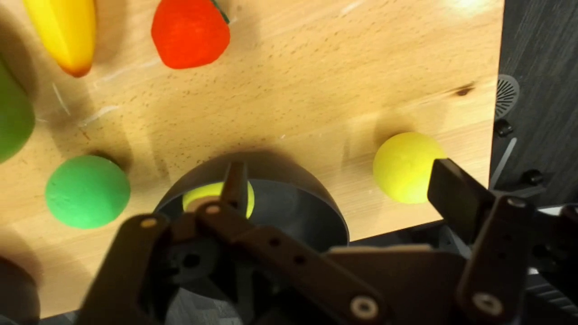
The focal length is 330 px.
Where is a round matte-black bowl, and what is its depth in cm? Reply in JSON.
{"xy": [293, 212], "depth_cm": 34.1}
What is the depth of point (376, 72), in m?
0.26
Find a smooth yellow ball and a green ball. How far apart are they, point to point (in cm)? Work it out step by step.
Smooth yellow ball: at (400, 166), depth ≈ 27.0 cm
Green ball: at (87, 192), depth ≈ 26.3 cm
Offset in the image plane ≈ 25.2 cm
Depth offset = 27.0 - 26.3 = 0.7 cm
Distance = √(offset in the image plane² + depth offset²) = √(25.2² + 0.7²) = 25.2 cm
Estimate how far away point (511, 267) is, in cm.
7.7
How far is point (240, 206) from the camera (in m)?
0.12
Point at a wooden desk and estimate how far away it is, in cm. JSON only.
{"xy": [289, 103], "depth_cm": 27.0}
